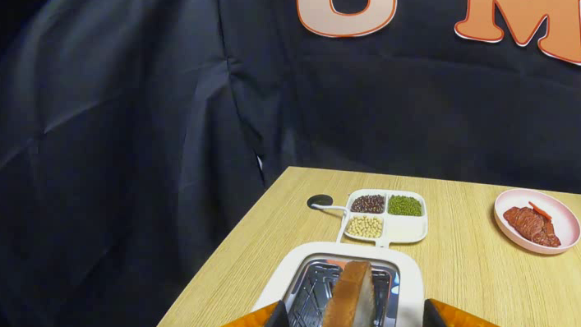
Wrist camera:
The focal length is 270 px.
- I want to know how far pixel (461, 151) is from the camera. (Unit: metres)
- 0.611 m
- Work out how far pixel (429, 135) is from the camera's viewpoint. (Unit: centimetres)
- 64.5 cm
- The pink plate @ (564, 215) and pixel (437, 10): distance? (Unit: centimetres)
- 61.5 cm
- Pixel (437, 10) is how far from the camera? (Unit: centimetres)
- 47.0 cm
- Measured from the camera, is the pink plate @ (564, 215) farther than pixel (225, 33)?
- no
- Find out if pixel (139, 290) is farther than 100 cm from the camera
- no
